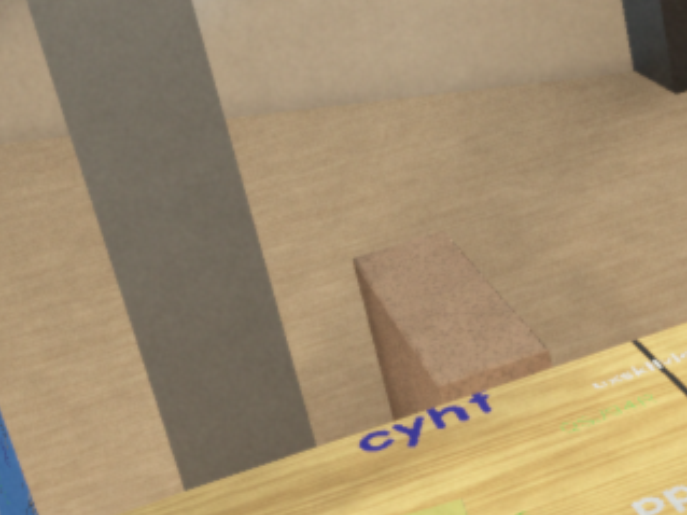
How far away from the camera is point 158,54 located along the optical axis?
5.451 feet

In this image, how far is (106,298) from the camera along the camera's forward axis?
287.4 cm

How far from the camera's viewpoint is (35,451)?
93.29 inches

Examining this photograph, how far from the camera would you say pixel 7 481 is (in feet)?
1.914
